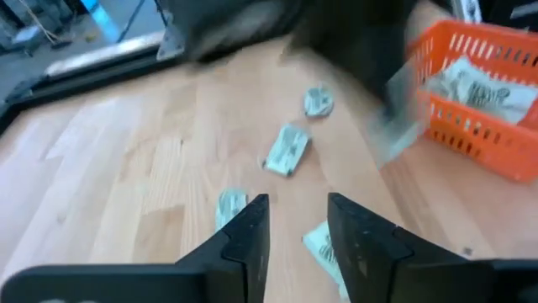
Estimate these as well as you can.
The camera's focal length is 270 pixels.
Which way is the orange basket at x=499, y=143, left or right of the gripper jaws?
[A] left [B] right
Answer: [B] right
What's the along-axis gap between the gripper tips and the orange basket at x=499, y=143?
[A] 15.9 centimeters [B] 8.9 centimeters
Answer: [B] 8.9 centimeters
